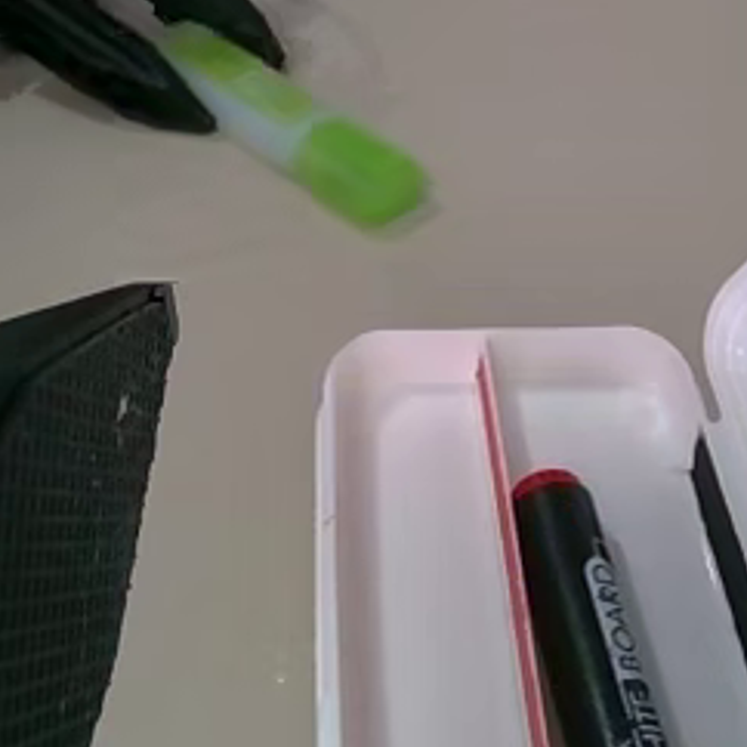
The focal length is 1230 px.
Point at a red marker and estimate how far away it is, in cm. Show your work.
Position in the image: (621, 730)
Edge pixels: (566, 746), (659, 715)
Apparent size = sqrt((659 - 566)^2 + (746 - 715)^2) = 98 px
Physical size: about 1.8 cm
Depth = focal length * physical size / apparent size = 1230 * 1.8 / 98 = 22.6 cm
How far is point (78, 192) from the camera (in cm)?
35.5
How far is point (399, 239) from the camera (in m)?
0.349
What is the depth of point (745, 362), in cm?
28.4
